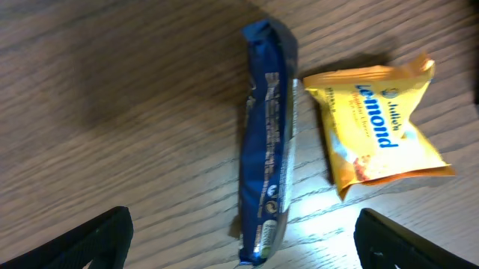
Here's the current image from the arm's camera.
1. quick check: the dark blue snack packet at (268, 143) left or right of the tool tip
Right.
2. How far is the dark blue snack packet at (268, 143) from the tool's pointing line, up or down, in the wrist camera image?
1.0 centimeters up.
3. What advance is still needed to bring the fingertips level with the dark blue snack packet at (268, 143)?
About 4.6 centimeters.
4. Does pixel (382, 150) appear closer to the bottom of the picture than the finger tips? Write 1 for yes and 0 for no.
0.
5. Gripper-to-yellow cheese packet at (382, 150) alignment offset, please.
7.8 centimeters right; 0.6 centimeters up.
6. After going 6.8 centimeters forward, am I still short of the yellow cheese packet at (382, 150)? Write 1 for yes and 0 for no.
0
